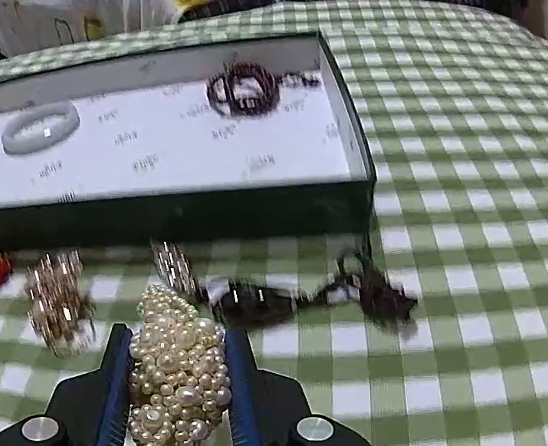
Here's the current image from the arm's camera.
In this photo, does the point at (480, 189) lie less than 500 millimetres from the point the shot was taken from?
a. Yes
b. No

a

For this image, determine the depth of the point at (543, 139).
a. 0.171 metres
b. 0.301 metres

b

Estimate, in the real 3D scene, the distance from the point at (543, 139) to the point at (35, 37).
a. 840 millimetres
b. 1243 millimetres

b

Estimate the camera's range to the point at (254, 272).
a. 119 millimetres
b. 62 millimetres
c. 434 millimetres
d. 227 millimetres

d

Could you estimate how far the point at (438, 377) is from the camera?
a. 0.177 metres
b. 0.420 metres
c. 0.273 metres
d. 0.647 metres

a

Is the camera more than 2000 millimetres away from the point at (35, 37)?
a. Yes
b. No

b

